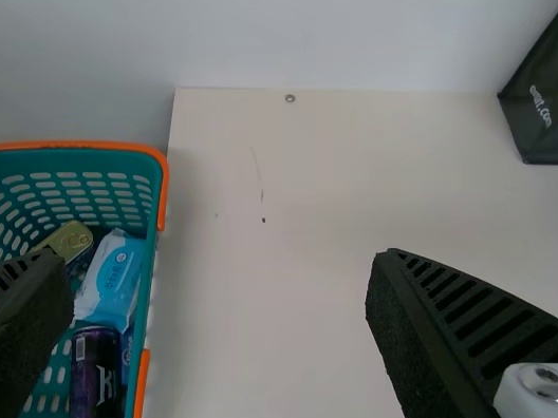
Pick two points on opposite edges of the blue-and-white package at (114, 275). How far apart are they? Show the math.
Physical size: about 12.9 cm
Opposite edges: (98, 323), (128, 235)
Size in pixels = sqrt((128 - 98)^2 + (323 - 235)^2) = 93 px
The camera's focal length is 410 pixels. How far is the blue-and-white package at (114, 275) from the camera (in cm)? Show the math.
Distance = focal length * physical size / size in pixels = 410 * 12.9 / 93 = 56.9 cm
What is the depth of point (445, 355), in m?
0.078
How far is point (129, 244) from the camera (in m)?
0.594
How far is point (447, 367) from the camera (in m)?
0.075
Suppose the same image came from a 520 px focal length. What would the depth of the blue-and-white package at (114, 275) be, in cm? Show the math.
Distance = focal length * physical size / size in pixels = 520 * 12.9 / 93 = 72.1 cm
